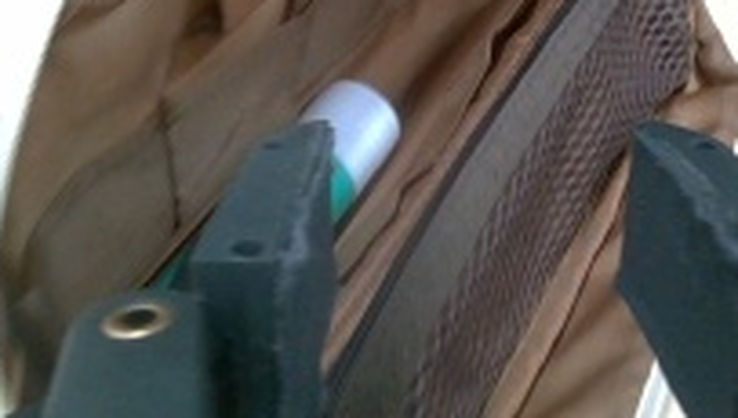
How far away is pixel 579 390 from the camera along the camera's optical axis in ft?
0.649

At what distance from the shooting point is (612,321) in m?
0.208

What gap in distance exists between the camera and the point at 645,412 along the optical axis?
200mm

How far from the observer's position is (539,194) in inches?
7.22

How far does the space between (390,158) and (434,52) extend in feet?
0.141

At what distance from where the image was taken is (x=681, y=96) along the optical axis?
0.239 metres

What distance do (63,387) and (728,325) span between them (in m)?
0.059

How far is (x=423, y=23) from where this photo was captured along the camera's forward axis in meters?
0.246

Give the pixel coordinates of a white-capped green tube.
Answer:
(347, 139)

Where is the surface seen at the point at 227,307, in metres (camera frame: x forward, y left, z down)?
(0.075, 0.013, 0.009)

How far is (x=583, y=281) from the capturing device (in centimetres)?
21.1

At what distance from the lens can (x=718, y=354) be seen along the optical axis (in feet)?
0.253

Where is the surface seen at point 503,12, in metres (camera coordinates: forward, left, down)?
(0.255, -0.045, -0.065)

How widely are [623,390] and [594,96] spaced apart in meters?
0.074

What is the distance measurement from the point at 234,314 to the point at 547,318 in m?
0.139
